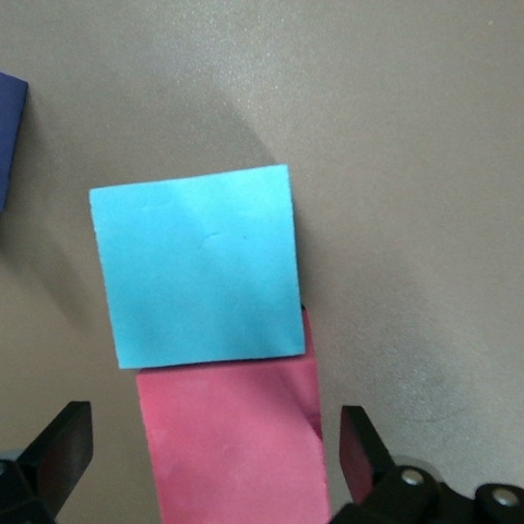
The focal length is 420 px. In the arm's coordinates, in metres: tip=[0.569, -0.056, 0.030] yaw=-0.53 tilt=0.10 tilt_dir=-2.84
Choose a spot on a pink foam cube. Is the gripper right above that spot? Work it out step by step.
Pink foam cube: pixel (231, 443)
Going straight down, the gripper lands at: (217, 426)
Offset right in the image ≈ 0.008 m
Offset up in the image ≈ 0.007 m (measured parallel to the ground, though from here the point appears below the landing spot)
Image right, in the arm's axes = (cos(yaw), sin(yaw)) = (cos(-0.53), sin(-0.53)) = (0.863, -0.506)
Image up, in the arm's axes = (-sin(yaw), cos(yaw)) = (0.506, 0.863)
Move = offset right * image right + offset up * image up = 0.008 * (0.863, -0.506) + 0.007 * (0.506, 0.863) = (0.010, 0.002) m
Goal = tip + move = (0.569, -0.056) + (0.010, 0.002) = (0.579, -0.054) m
Distance to move = sqrt(0.010^2 + 0.002^2) = 0.010 m
Lined up (within 0.02 m)? 0.010 < 0.02, so yes
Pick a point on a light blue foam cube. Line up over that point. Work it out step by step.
Light blue foam cube: pixel (197, 269)
Going straight down, the gripper lands at: (217, 426)
Offset right in the image ≈ -0.001 m
Offset up in the image ≈ 0.067 m
Image right, in the arm's axes = (cos(yaw), sin(yaw)) = (cos(-0.53), sin(-0.53)) = (0.863, -0.506)
Image up, in the arm's axes = (-sin(yaw), cos(yaw)) = (0.506, 0.863)
Move = offset right * image right + offset up * image up = -0.001 * (0.863, -0.506) + 0.067 * (0.506, 0.863) = (0.033, 0.058) m
Goal = tip + move = (0.569, -0.056) + (0.033, 0.058) = (0.602, 0.002) m
Distance to move = sqrt(0.033^2 + 0.058^2) = 0.067 m
Lined up to begin with (within 0.02 m)? 0.067 >= 0.02, so no
